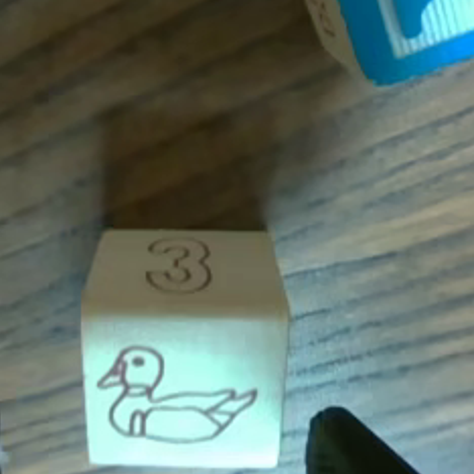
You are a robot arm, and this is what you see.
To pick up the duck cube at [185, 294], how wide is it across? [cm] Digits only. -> 2.9
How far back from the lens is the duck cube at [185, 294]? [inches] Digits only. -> 3.8
